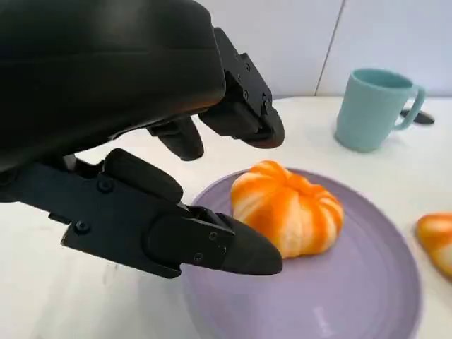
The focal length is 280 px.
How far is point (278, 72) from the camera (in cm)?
50.1
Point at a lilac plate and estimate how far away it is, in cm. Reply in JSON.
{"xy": [357, 291], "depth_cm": 23.0}
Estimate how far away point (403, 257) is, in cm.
23.5
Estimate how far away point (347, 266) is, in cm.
24.8
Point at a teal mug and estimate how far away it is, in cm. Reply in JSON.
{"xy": [377, 93], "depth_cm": 34.7}
